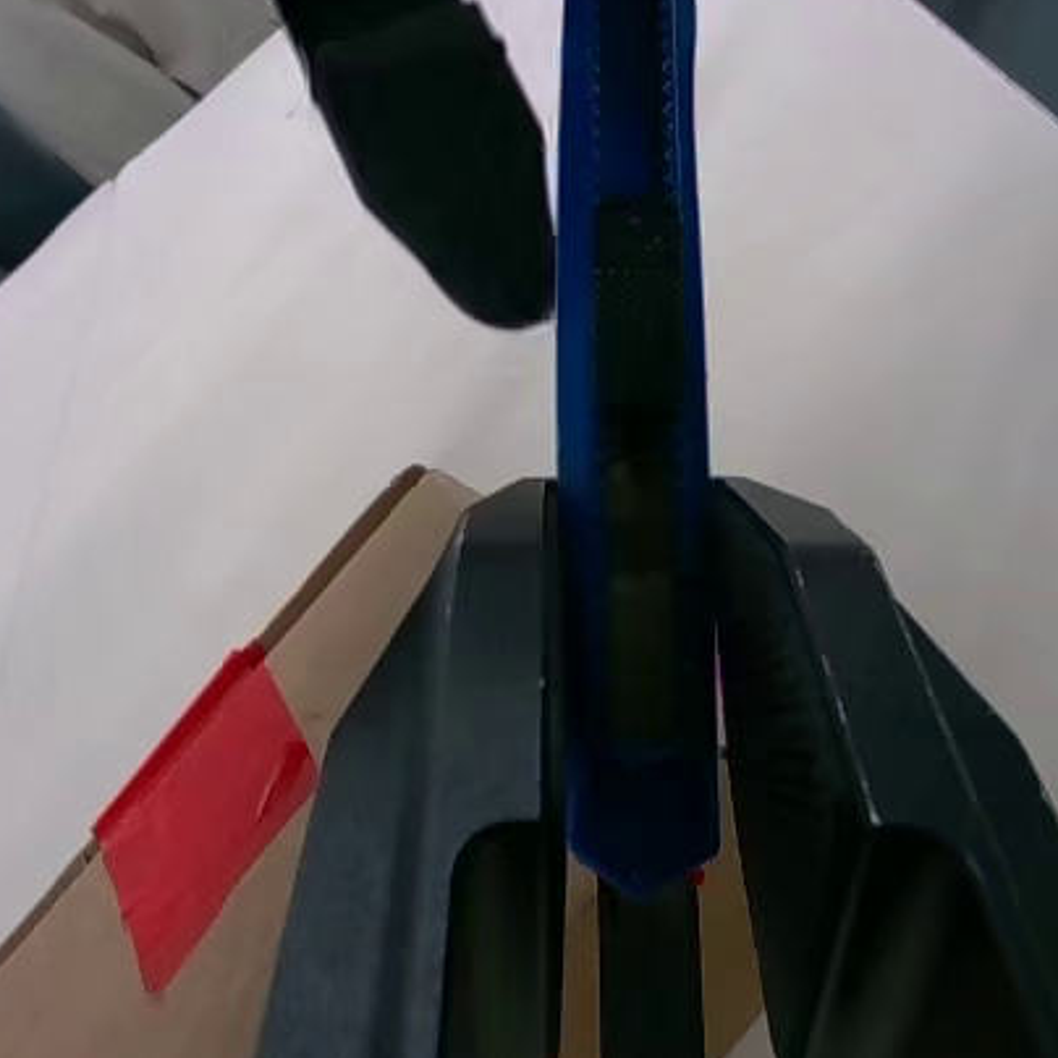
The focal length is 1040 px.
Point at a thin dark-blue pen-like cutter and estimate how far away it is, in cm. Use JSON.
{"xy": [627, 344], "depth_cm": 9.5}
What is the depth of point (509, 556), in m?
0.079
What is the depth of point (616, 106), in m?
0.104
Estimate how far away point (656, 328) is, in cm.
9.6
